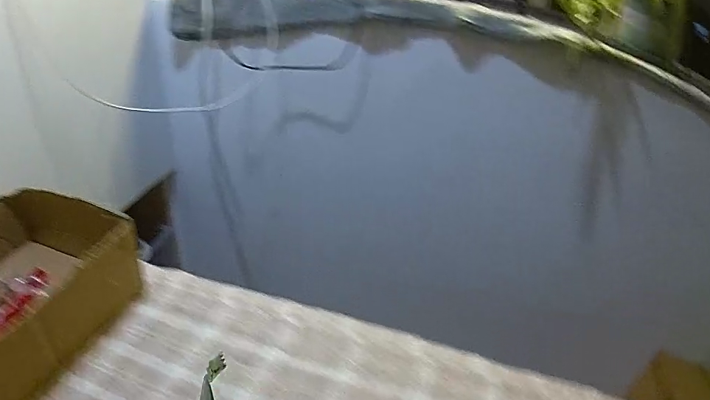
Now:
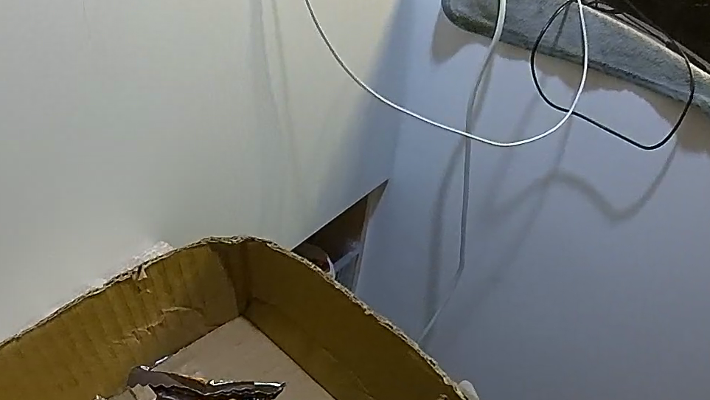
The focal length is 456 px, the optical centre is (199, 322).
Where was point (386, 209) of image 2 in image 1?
[182, 193]
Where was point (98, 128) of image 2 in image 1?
out of view
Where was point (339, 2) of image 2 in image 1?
[86, 52]
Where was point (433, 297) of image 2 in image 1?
[238, 248]
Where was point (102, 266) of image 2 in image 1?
out of view
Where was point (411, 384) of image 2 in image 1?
[94, 221]
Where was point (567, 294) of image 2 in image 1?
[331, 202]
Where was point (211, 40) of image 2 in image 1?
out of view
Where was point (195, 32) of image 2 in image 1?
out of view
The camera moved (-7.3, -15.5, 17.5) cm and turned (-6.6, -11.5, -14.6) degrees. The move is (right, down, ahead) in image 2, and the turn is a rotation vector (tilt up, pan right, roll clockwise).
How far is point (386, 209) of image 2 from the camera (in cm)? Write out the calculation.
In image 1: (182, 193)
Lens distortion: too large to triangulate
Depth by eye ≈ 62.2 cm
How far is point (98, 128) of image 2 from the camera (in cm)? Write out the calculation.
In image 1: out of view, so can't triangulate
Depth by eye ≈ 25.8 cm
